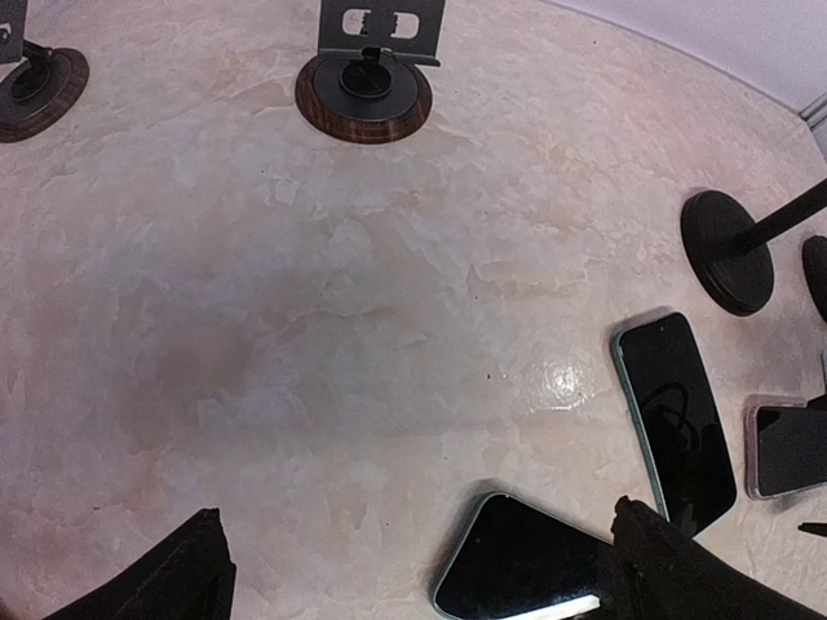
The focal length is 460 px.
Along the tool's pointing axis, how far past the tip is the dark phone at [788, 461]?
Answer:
About 4.8 in
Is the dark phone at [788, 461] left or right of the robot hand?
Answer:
Right
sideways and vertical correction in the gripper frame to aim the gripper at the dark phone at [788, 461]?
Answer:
Right by 11.7 in, then down by 5.4 in
